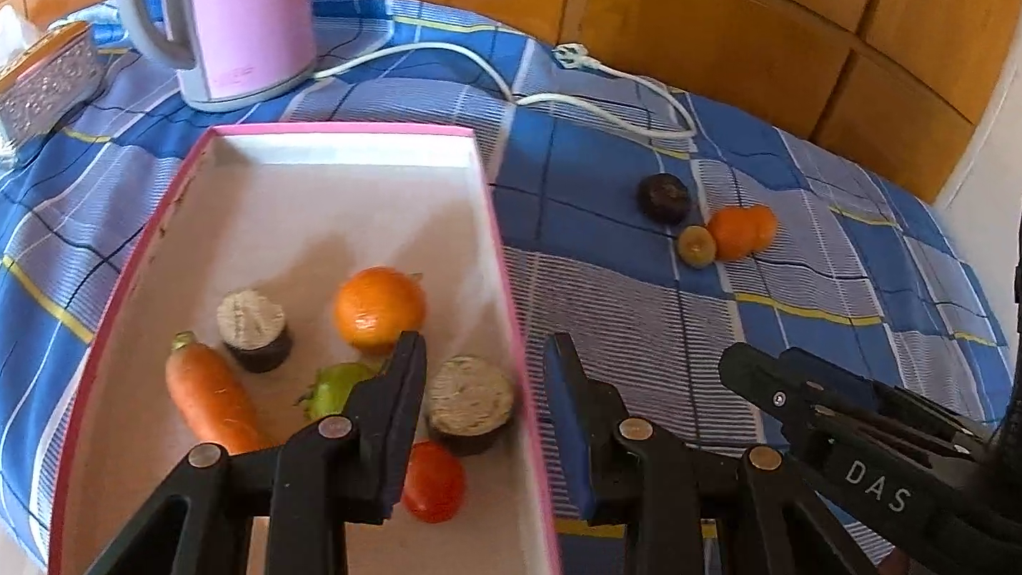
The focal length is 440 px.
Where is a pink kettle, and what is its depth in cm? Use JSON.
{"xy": [237, 44], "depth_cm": 30.0}
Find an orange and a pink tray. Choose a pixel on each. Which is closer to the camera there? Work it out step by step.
Orange: at (380, 302), depth ≈ 17.2 cm
Pink tray: at (281, 209), depth ≈ 25.0 cm
Compare the depths: 17.2 < 25.0
Closer to the camera: orange
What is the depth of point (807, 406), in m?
0.098
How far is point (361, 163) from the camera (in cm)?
28.9
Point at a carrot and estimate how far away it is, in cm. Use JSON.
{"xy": [206, 392], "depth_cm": 13.6}
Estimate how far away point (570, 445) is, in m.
0.081
